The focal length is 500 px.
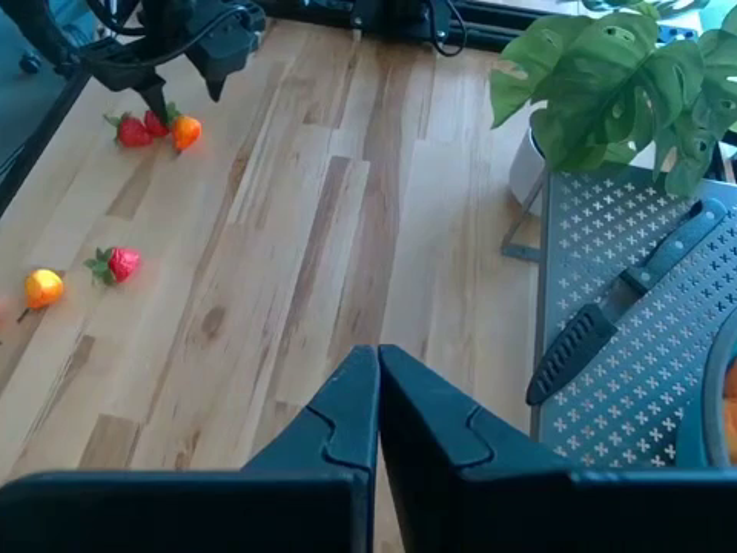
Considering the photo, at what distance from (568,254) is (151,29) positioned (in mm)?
397

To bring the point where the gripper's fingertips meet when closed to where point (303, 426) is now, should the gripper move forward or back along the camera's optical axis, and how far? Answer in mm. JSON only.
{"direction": "back", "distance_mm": 42}

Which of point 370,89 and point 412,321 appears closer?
point 412,321

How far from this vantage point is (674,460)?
29.0 centimetres

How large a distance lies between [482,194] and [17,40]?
2.036 m

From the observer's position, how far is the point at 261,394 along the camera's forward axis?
422mm

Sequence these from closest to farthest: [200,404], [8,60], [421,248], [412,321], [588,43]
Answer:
[588,43] < [200,404] < [412,321] < [421,248] < [8,60]

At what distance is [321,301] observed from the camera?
1.536 ft

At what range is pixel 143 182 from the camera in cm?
51.5

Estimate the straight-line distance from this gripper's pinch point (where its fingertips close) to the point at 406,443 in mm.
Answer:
32

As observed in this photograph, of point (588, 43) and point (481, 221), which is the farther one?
point (481, 221)

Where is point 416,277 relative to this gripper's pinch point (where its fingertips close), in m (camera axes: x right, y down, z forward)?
(0.043, -0.018, 0.380)

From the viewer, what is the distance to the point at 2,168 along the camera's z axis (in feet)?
1.622

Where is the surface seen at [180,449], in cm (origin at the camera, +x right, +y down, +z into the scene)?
(-15.3, 14.1, 39.4)

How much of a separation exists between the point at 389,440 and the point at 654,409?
0.275 metres

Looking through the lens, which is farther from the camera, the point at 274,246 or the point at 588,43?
the point at 274,246

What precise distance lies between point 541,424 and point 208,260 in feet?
1.087

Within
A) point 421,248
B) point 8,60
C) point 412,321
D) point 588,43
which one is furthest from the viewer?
point 8,60

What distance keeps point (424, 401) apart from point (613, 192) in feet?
1.179

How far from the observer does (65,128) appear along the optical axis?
1.766ft

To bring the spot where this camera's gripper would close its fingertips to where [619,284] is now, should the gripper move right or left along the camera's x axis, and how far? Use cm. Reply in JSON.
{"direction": "right", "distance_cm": 16.2}

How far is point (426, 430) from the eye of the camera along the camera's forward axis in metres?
0.069

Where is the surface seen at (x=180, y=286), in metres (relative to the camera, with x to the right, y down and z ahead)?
(-0.179, 0.009, 0.461)

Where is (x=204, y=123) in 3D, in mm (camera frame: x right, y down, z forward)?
(-189, -176, 561)

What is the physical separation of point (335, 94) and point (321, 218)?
0.601ft

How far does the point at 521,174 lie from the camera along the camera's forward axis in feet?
1.687

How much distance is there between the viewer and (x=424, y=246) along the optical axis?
0.507 metres
